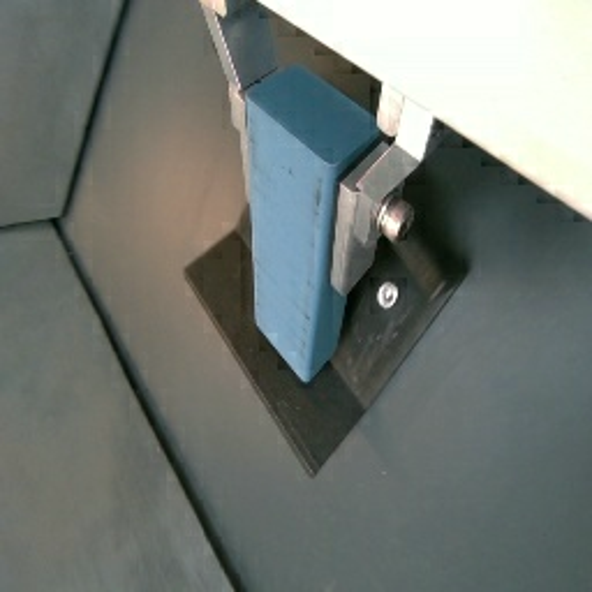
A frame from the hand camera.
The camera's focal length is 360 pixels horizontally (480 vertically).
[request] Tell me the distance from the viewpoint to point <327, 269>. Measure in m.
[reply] About 0.141m.
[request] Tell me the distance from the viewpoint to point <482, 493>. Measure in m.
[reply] About 0.177m.
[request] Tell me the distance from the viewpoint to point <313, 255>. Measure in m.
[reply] About 0.138m.
